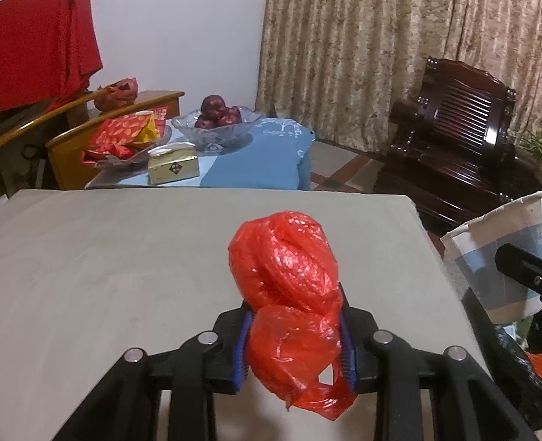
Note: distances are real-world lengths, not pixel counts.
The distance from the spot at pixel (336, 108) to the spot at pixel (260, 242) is 2.234 m.
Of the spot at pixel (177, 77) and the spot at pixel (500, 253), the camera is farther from the spot at pixel (177, 77).
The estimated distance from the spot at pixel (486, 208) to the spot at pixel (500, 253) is 1.255 m.
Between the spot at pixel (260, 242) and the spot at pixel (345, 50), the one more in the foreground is the spot at pixel (260, 242).
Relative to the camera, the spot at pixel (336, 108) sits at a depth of 2.014 m.
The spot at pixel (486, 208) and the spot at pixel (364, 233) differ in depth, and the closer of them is the spot at pixel (364, 233).
